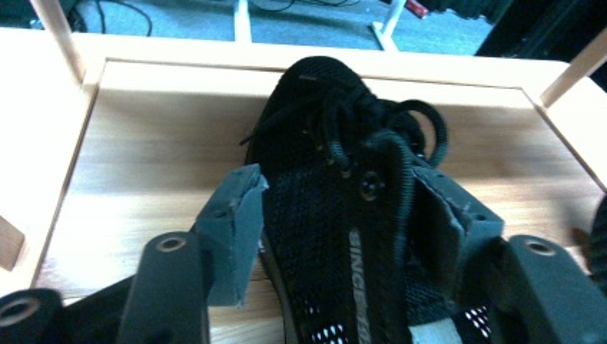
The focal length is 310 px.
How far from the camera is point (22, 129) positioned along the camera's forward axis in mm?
201

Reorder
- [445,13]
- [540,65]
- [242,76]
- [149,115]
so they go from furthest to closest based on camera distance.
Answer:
[445,13] > [540,65] > [242,76] > [149,115]

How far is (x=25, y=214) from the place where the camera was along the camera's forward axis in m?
0.167

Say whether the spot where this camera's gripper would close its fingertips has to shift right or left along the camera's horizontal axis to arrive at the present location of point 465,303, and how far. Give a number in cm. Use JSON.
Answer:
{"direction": "right", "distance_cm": 2.9}

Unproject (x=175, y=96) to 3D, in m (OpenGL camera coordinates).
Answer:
(-0.100, 0.059, -0.242)

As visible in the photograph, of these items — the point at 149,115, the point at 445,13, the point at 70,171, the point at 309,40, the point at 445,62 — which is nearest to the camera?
the point at 70,171

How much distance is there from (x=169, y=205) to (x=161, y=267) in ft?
0.465

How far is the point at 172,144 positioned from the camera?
217 millimetres

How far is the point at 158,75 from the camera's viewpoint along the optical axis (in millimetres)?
251

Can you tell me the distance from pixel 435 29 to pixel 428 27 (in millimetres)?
47

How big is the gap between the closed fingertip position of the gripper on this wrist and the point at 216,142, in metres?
0.137

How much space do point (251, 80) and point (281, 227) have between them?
16.9 centimetres

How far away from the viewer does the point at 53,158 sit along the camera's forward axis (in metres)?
0.188

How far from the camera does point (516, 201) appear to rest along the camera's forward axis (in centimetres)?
25.4

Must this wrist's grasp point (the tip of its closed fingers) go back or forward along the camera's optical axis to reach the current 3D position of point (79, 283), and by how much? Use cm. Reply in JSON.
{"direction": "forward", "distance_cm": 4.3}

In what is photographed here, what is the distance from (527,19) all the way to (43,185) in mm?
1399

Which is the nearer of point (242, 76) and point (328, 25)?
point (242, 76)

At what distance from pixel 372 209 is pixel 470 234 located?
0.085 feet

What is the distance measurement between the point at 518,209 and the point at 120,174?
0.296m

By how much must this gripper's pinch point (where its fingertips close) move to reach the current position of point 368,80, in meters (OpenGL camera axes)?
(0.054, 0.097, -0.192)

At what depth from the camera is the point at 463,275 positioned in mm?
71

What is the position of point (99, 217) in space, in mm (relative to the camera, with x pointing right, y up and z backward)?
(-117, -26, -177)

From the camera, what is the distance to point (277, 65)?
0.947 feet

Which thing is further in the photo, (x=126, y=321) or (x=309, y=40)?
(x=309, y=40)

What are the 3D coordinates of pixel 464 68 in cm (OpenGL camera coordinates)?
(18.4, 11.9, -35.3)

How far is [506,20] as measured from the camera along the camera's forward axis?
1.092 metres
